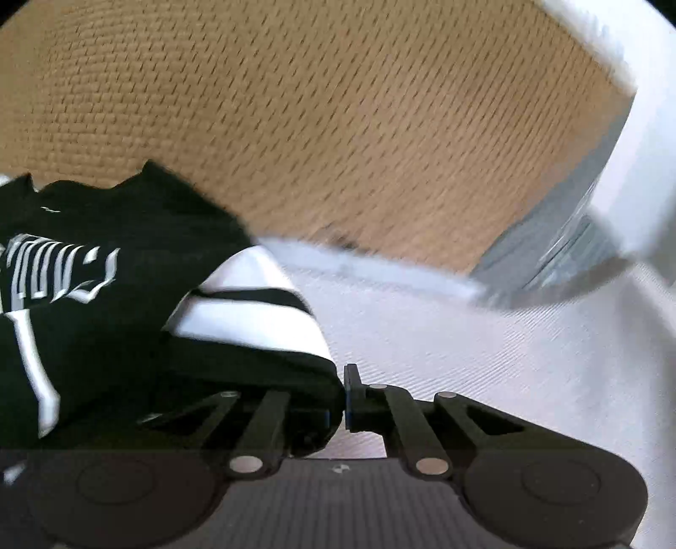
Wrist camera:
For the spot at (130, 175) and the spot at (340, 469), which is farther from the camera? spot at (130, 175)
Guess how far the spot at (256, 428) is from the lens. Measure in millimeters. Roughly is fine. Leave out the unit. 66
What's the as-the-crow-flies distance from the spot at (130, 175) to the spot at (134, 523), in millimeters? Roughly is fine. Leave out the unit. 303
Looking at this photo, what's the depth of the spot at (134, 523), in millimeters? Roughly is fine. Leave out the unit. 33
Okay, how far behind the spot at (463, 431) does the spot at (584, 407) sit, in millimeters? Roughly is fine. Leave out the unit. 155
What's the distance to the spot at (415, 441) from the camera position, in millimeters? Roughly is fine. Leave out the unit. 63
